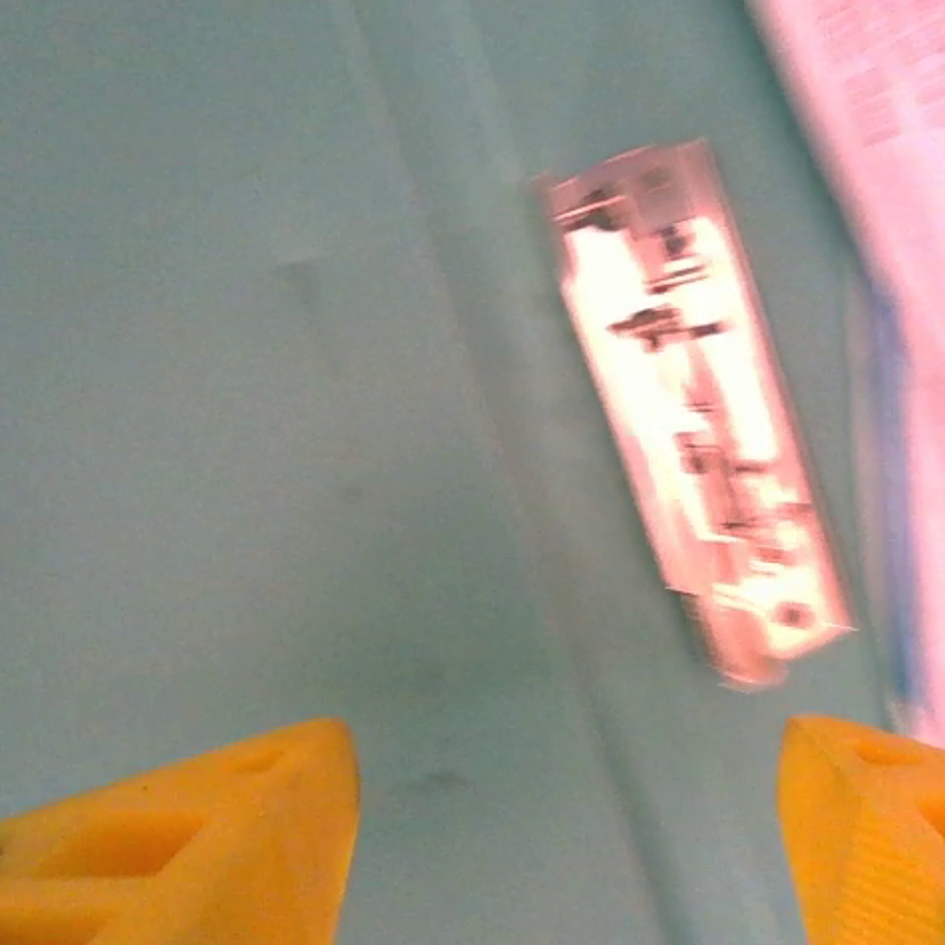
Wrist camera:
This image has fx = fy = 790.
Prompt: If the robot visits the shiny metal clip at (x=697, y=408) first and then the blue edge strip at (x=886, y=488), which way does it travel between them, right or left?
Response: Right

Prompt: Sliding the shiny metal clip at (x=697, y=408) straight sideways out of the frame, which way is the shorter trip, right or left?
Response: Right

